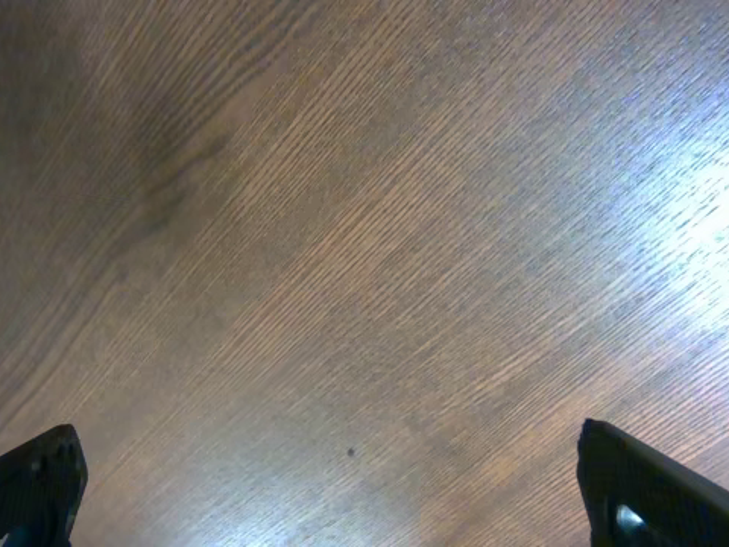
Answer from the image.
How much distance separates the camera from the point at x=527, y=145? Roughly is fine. 9 inches
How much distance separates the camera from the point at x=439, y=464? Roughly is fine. 11 inches
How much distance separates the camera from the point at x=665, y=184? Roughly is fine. 9 inches
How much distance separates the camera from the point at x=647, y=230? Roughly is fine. 9 inches
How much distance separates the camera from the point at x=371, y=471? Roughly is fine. 11 inches
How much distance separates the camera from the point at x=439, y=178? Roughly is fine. 9 inches
